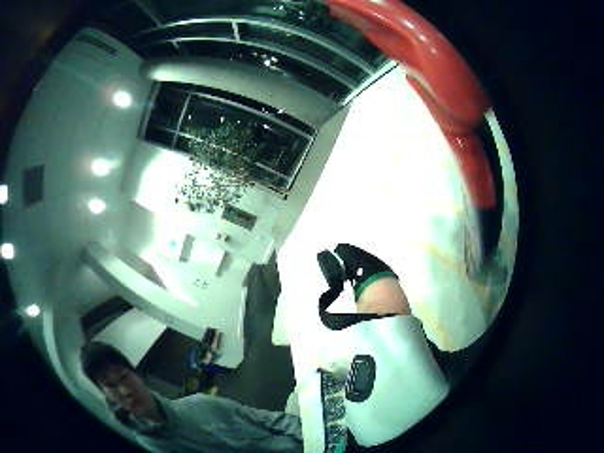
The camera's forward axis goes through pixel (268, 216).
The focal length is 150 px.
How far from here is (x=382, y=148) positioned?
0.258m

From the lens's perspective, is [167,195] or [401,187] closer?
[401,187]

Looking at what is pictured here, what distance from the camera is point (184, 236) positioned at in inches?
117.54

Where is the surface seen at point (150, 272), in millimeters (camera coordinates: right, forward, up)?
(-2891, 2804, -1382)

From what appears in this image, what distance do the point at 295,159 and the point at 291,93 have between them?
148.1 cm

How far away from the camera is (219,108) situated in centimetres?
252.5

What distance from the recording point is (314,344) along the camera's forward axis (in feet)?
0.706

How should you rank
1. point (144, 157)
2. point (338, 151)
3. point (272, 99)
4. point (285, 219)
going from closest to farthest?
point (338, 151) → point (285, 219) → point (272, 99) → point (144, 157)

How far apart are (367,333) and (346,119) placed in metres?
0.749

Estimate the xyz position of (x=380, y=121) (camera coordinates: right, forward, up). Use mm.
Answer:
(300, 282, 255)

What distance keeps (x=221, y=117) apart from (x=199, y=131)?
143.7cm

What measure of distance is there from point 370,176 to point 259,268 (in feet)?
9.930

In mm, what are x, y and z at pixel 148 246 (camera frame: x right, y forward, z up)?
(-3052, 3007, -760)

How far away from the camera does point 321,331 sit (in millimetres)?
219

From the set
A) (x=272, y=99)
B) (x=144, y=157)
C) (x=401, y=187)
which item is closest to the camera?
(x=401, y=187)

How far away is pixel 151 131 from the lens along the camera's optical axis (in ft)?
8.321

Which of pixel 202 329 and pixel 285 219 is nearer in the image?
pixel 285 219

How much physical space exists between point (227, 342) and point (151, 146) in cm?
423.2

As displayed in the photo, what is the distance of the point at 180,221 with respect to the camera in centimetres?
284.5

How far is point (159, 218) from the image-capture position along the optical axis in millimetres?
2844

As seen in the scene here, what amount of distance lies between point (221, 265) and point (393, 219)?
360.2 cm

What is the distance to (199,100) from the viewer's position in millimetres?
2429

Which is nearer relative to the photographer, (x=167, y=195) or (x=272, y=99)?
(x=272, y=99)
